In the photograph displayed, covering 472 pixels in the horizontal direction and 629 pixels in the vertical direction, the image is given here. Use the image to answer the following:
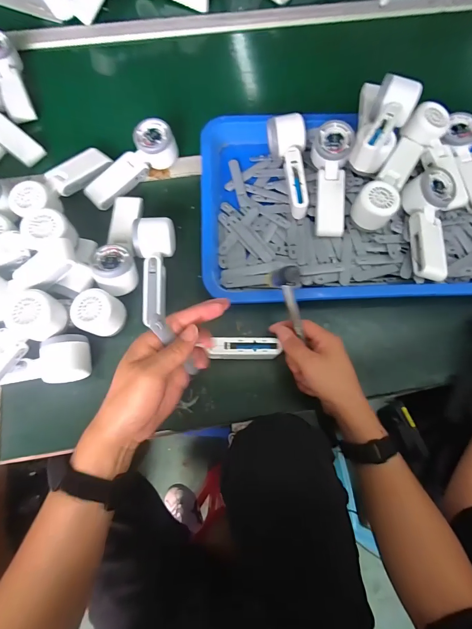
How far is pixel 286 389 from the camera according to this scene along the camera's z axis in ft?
1.538

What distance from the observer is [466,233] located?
1.748 feet

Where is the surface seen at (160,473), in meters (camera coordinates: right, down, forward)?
(-0.264, 0.555, 1.156)

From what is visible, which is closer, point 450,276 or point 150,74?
point 450,276

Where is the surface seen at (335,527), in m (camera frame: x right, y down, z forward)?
(0.112, 0.239, 0.373)

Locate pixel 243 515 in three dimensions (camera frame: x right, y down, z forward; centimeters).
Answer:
(0.9, 23.3, 38.4)

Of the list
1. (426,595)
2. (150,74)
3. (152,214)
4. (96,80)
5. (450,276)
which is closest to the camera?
(426,595)

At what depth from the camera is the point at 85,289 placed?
465 millimetres

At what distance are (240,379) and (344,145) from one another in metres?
0.384

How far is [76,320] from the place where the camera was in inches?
17.43

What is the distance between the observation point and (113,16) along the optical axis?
730 millimetres

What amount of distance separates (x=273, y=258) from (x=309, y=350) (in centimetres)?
16.8

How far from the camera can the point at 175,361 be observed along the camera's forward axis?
0.992 ft

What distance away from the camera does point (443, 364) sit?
0.478 metres

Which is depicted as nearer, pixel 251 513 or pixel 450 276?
pixel 251 513

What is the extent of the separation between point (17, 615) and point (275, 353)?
348 millimetres

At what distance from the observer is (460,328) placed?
0.485 metres

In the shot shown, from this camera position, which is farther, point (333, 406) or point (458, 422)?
point (458, 422)

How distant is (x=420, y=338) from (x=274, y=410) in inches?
9.28

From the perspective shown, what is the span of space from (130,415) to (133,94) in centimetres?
92.6

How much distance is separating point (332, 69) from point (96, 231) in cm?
79.8

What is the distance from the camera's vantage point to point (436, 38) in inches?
28.91

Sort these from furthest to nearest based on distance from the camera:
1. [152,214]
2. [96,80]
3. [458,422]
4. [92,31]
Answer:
[96,80], [92,31], [152,214], [458,422]
